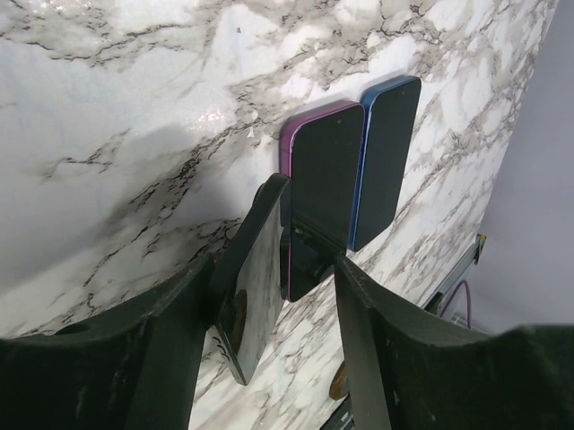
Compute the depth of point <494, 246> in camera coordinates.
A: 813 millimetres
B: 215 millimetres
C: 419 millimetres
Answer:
A
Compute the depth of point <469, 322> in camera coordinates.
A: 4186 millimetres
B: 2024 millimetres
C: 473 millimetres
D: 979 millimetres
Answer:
D
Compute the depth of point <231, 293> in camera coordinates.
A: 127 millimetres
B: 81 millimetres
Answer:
A
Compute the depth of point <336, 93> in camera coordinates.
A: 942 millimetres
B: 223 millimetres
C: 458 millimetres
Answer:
B
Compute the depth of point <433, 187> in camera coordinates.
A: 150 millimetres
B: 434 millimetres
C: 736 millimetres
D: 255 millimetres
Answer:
B
